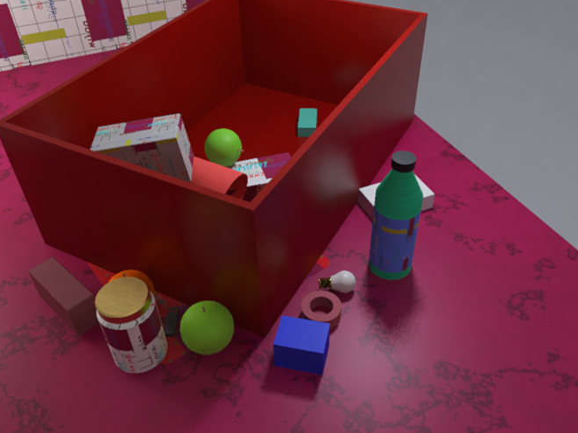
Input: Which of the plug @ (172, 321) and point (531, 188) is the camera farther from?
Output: Point (531, 188) is further.
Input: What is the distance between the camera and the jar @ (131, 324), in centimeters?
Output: Maybe 63.3 cm.
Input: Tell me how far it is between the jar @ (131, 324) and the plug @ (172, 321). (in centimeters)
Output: Estimated: 11.4 cm.
